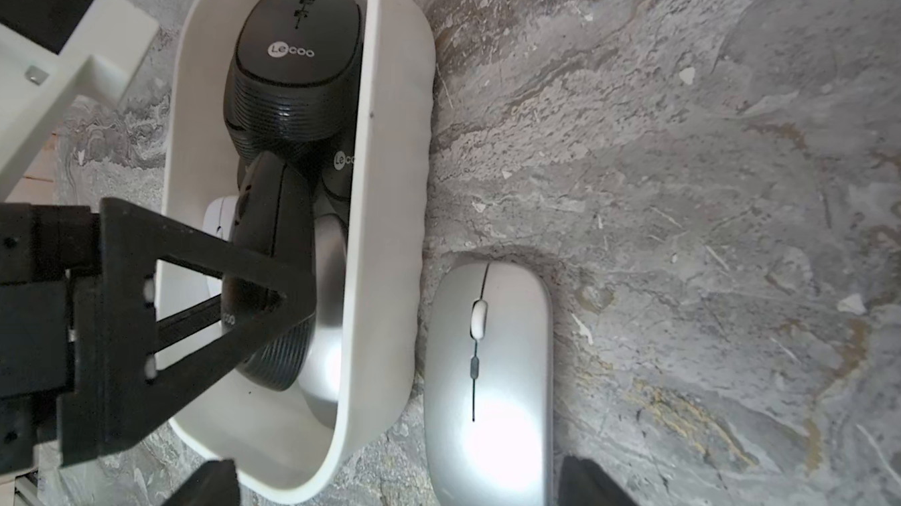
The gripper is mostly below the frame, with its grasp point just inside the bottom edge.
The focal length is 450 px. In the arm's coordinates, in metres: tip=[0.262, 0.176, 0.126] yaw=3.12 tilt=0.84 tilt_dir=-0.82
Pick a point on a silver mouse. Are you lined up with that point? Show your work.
Silver mouse: at (488, 370)
Going straight down, the gripper lands at: (576, 384)
Gap right in the picture ~ -0.028 m
Gap up in the picture ~ 0.005 m
Picture right, in the arm's axes = (cos(yaw), sin(yaw)) = (cos(3.12), sin(3.12)) = (-1.000, 0.022)
Picture up, in the arm's axes = (-sin(yaw), cos(yaw)) = (-0.022, -1.000)
Move = gap right * picture right + gap up * picture up = -0.028 * (-1.000, 0.022) + 0.005 * (-0.022, -1.000) = (0.028, -0.006) m
Goal = tip + move = (0.262, 0.176) + (0.028, -0.006) = (0.290, 0.170) m
Distance to move = sqrt(0.028**2 + (-0.006)**2) = 0.029 m
Lined up (within 0.02 m)? 0.029 >= 0.02, so no
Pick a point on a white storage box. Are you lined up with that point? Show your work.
White storage box: at (304, 445)
Going straight down, the gripper lands at: (576, 384)
Gap right in the picture ~ -0.127 m
Gap up in the picture ~ -0.041 m
Picture right, in the arm's axes = (cos(yaw), sin(yaw)) = (cos(3.12), sin(3.12)) = (-1.000, 0.022)
Picture up, in the arm's axes = (-sin(yaw), cos(yaw)) = (-0.022, -1.000)
Move = gap right * picture right + gap up * picture up = -0.127 * (-1.000, 0.022) + (-0.041) * (-0.022, -1.000) = (0.128, 0.038) m
Goal = tip + move = (0.262, 0.176) + (0.128, 0.038) = (0.390, 0.214) m
Distance to move = sqrt(0.128**2 + 0.038**2) = 0.134 m
Lined up (within 0.02 m)? 0.134 >= 0.02, so no
